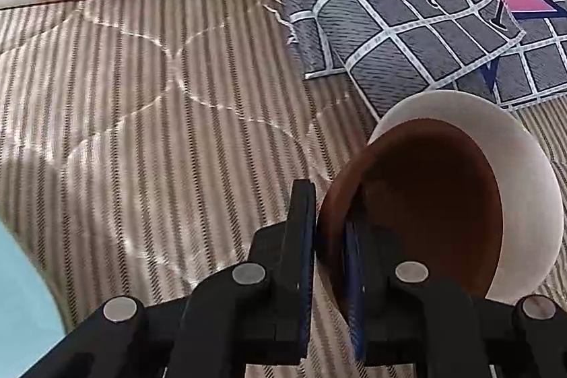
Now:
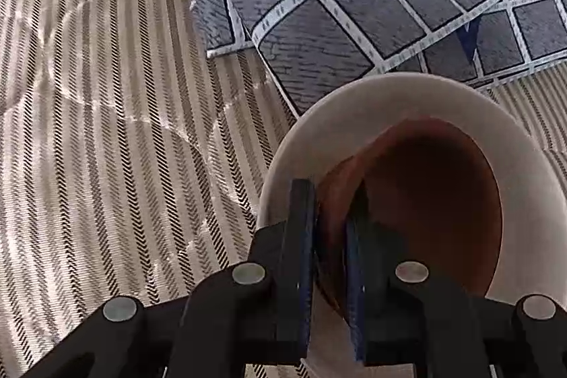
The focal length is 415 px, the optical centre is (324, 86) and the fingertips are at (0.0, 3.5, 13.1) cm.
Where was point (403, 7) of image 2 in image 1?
[446, 48]
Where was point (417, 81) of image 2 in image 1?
[457, 96]
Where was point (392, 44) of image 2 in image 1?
[440, 72]
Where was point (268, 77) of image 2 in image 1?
[355, 92]
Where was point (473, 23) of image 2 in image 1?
[493, 62]
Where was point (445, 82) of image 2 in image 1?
[475, 98]
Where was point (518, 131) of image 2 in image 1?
[524, 132]
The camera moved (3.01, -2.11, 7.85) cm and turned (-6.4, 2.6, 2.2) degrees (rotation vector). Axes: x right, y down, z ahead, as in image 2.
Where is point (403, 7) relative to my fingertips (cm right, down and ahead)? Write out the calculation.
In image 1: (446, 48)
Lens distortion: too large to triangulate
Depth ≈ 17.9 cm
Right of the camera = (x - centre x) × depth / focal length = (403 - 324) × 17.9 / 415 = 3.4 cm
Down from the camera = (y - centre y) × depth / focal length = (7 - 86) × 17.9 / 415 = -3.4 cm
From the fingertips = (right, down, depth) - fingertips = (3.4, -3.4, 17.9) - (0.0, 3.5, 13.1) = (3.4, -6.9, 4.8) cm
Between the fingers? no
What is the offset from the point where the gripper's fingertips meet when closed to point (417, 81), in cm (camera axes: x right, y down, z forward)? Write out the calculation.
In image 1: (457, 96)
Lens distortion: small
Corrected for the turn = (457, 96) rotated by (6.4, -2.6, -2.2) degrees = (436, 45)
Disparity in y = 45 - 81 = -36 px
Pixels from centre = 45 - 86 = -41 px
Depth = (focal length × move down - pixels from centre × move ahead) / disparity = (415 × (-2.11) - (-41) × 7.85) / (-36) = (-875.65 - (-321.85)) / (-36) = -553.8 / (-36) = 15.4 cm
Right of the camera = (x - centre x) × depth / focal length = (417 - 324) × 15.4 / 415 = 3.5 cm
Down from the camera = (y - centre y) × depth / focal length = (81 - 86) × 15.4 / 415 = -0.2 cm
From the fingertips = (right, down, depth) - fingertips = (3.5, -0.2, 15.4) - (0.0, 3.5, 13.1) = (3.5, -3.7, 2.3) cm
Between the fingers? no
